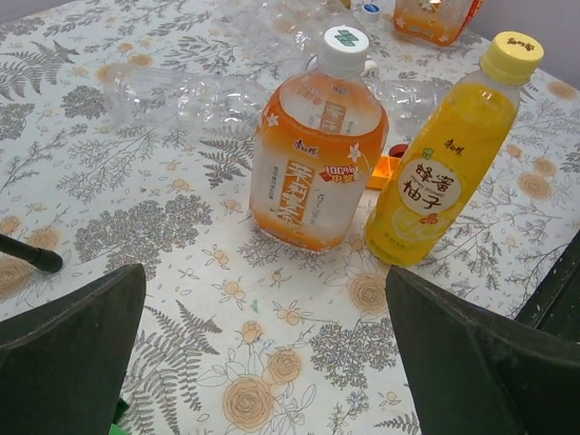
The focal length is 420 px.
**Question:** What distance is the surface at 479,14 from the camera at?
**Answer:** 0.703 meters

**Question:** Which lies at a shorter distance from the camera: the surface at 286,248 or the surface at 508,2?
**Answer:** The surface at 286,248

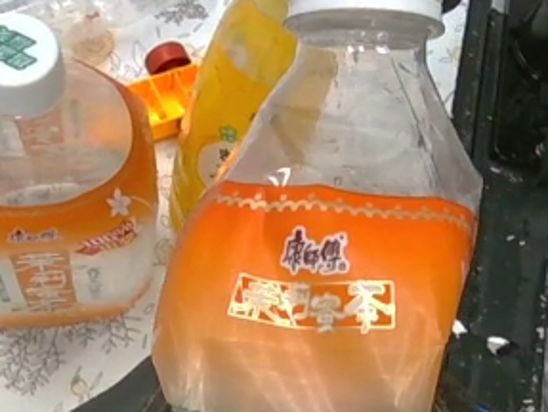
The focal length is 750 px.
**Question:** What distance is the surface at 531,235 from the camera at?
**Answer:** 0.495 meters

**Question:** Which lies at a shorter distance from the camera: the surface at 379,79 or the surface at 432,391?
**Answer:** The surface at 432,391

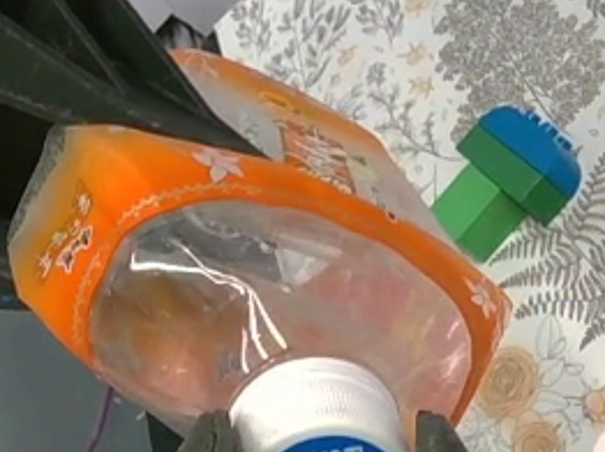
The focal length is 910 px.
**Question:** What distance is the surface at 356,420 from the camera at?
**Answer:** 0.134 meters

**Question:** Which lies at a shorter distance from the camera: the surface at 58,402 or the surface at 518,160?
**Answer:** The surface at 518,160

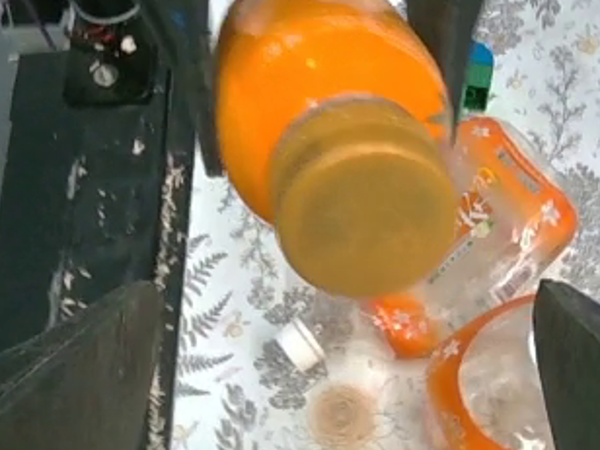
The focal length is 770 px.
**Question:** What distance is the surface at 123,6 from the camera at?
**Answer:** 0.607 meters

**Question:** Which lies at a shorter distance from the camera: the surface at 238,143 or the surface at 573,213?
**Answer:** The surface at 238,143

